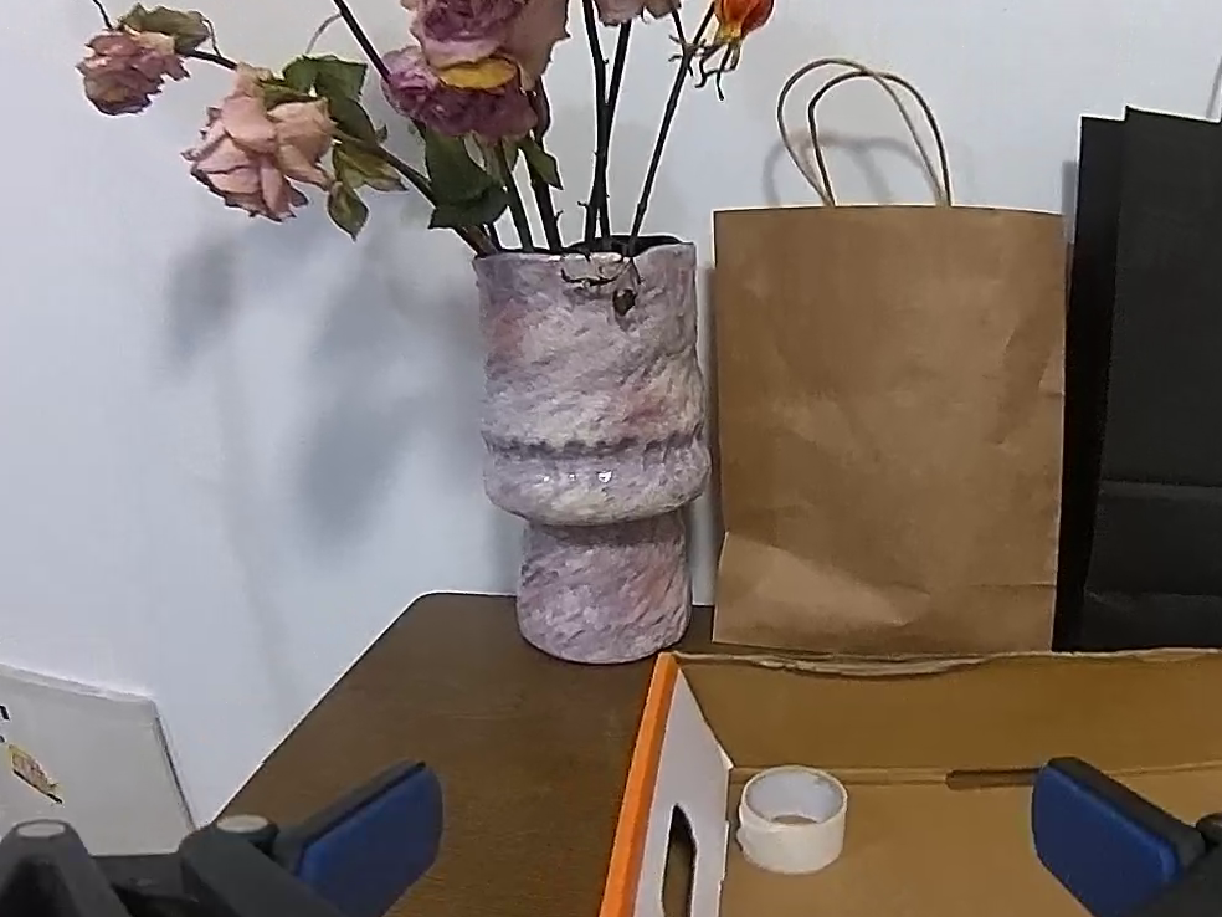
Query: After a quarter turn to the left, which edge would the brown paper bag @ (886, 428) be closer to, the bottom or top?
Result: top
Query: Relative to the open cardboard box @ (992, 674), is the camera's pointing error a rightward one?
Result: no
